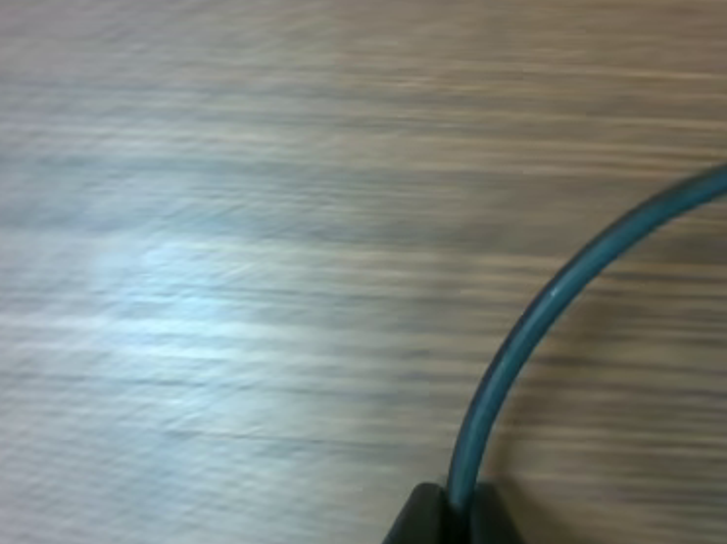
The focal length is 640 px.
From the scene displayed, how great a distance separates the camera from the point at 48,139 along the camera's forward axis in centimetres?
12.8

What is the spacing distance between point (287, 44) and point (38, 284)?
0.063m

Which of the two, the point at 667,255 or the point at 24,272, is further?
the point at 24,272

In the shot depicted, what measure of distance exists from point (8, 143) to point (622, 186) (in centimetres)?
11.3

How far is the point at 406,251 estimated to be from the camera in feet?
0.366

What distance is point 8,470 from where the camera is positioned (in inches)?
4.58

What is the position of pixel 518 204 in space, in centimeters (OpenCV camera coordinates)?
(2.7, -1.2, 11.0)

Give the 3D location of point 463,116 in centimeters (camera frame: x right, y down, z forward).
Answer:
(1.8, -2.8, 11.5)

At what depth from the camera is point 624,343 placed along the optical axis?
10.1 centimetres

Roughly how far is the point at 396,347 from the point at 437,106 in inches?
1.75

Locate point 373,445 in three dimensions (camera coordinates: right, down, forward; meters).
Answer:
(0.002, 0.029, 0.106)

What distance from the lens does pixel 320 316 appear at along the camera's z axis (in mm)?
112

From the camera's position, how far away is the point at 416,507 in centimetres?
8.2

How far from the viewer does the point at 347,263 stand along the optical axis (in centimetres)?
11.3

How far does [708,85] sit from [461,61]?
4.5 centimetres

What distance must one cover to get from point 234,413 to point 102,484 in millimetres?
25

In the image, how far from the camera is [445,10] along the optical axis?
0.120 metres

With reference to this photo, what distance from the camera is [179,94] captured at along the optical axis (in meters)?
0.126

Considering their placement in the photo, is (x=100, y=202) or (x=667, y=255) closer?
(x=667, y=255)

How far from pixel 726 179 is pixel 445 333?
0.053 meters
